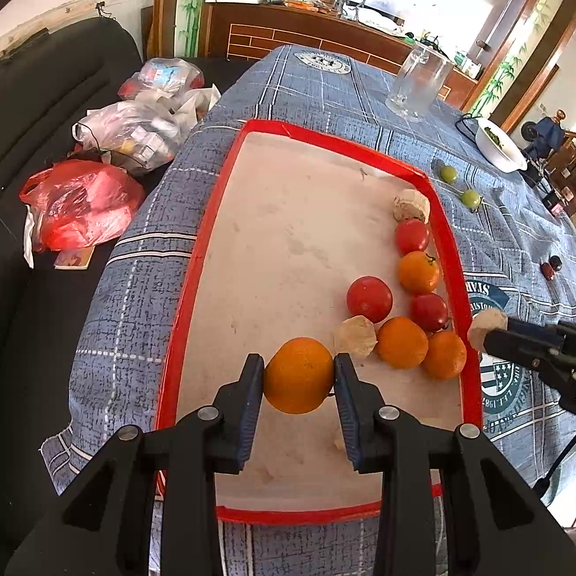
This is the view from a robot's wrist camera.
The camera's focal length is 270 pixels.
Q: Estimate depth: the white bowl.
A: Approximately 37.4 cm.
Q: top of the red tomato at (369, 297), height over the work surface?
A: It reaches 2.2 cm.
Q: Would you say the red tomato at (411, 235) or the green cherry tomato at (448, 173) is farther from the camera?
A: The green cherry tomato, I'd say.
